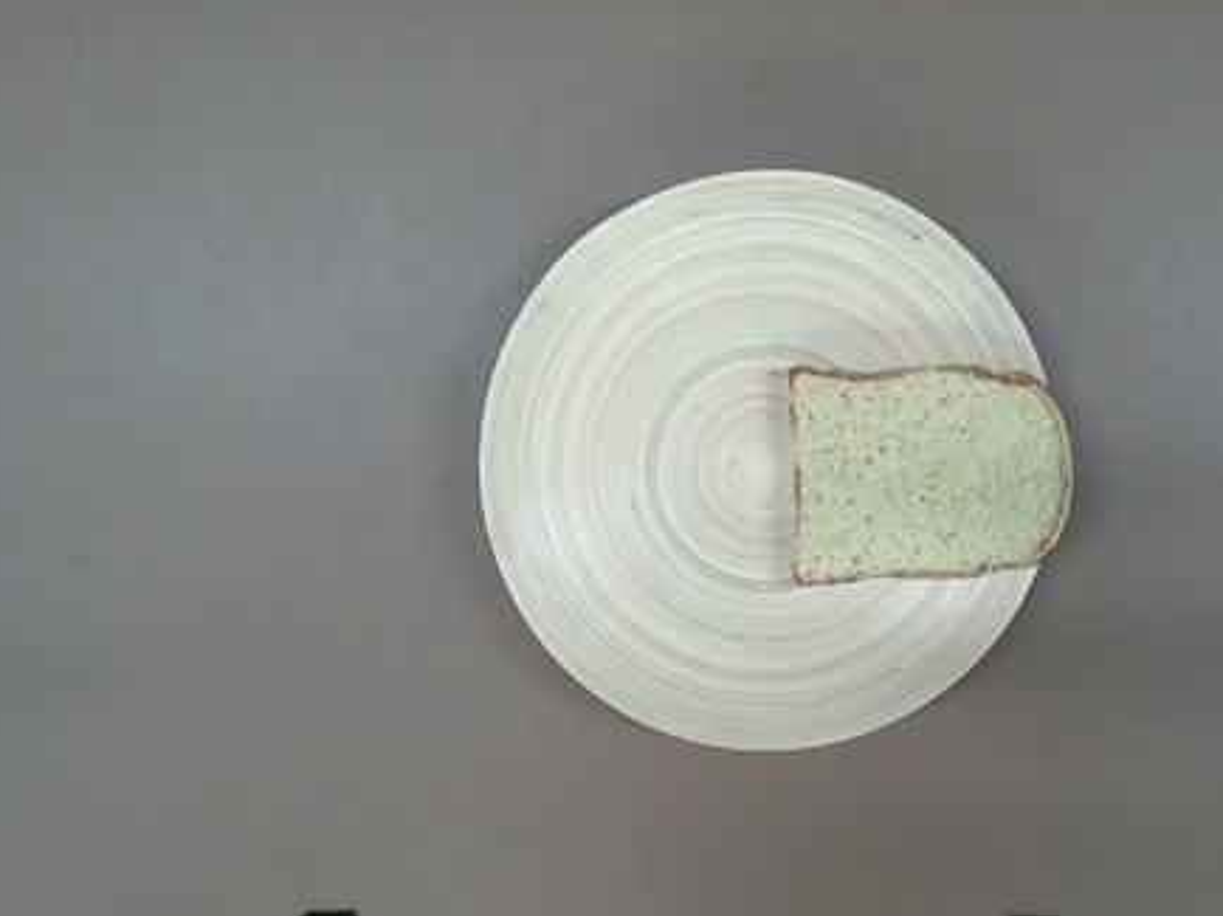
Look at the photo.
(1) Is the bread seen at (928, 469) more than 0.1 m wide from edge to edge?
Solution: yes
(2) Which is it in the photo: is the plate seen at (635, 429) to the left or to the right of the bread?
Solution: left
